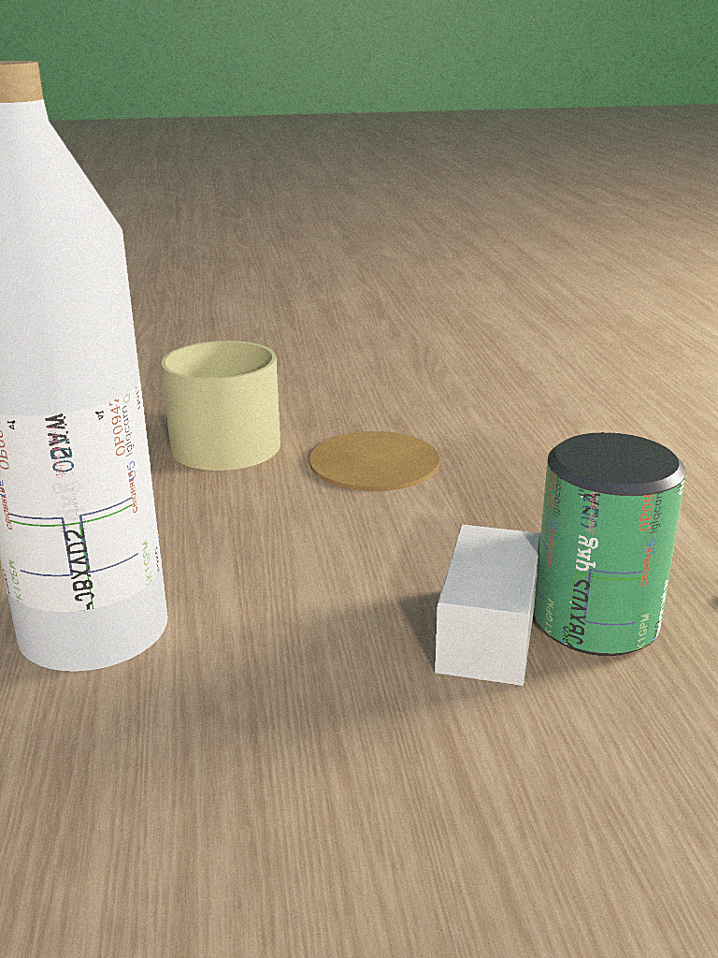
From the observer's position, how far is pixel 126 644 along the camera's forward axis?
1.776 ft

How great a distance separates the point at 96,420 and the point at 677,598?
366 millimetres

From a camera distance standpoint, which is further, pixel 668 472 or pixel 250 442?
pixel 250 442

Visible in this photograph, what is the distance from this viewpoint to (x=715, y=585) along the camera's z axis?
610mm

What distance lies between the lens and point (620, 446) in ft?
1.76

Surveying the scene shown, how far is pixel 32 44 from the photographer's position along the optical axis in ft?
9.59

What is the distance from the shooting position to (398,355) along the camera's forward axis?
1009 mm

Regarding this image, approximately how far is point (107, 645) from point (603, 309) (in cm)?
81.1

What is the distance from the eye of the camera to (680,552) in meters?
0.65

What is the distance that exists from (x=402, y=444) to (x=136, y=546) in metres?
0.32

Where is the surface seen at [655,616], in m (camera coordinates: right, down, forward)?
(0.168, 0.077, 0.541)

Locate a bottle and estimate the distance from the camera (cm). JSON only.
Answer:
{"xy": [69, 408], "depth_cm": 47.0}

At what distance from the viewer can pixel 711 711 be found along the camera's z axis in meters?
0.50

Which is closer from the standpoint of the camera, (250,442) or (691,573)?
(691,573)

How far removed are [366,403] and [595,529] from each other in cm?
41.0

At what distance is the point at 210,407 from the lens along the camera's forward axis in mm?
740

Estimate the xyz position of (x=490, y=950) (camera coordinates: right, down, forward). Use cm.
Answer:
(5.2, 18.6, 37.8)

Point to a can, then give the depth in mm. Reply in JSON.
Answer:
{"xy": [607, 542], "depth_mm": 509}
